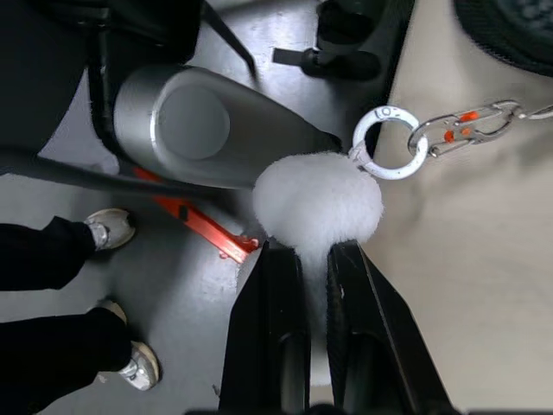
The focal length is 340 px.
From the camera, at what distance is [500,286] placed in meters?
0.128

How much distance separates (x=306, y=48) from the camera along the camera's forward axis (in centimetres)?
77.4

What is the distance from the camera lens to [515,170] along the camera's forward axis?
12.3 cm

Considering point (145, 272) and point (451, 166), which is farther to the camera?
point (145, 272)

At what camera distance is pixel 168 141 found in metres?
0.236

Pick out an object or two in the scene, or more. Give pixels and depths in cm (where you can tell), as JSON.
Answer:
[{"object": "silver clip", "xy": [463, 124], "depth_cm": 11.9}, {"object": "white ring", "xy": [387, 143]}, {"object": "white fluffy pompom", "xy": [318, 201], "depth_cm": 8.3}]

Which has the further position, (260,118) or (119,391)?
(119,391)

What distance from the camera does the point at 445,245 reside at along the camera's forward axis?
13.0 centimetres

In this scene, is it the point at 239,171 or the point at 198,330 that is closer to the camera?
the point at 239,171

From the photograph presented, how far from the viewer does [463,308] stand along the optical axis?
5.15 inches

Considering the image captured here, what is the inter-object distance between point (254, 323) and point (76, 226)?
0.876 meters

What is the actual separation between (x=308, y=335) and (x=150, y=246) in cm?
86.2

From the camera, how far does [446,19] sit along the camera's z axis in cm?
12.4

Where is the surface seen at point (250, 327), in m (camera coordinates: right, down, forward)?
(-0.004, 0.023, 0.066)

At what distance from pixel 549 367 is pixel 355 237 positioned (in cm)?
10.7

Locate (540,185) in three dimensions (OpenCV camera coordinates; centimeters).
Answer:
(9.8, -0.8, 12.3)

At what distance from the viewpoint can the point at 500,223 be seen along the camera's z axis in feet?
0.414

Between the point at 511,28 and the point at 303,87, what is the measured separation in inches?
28.20
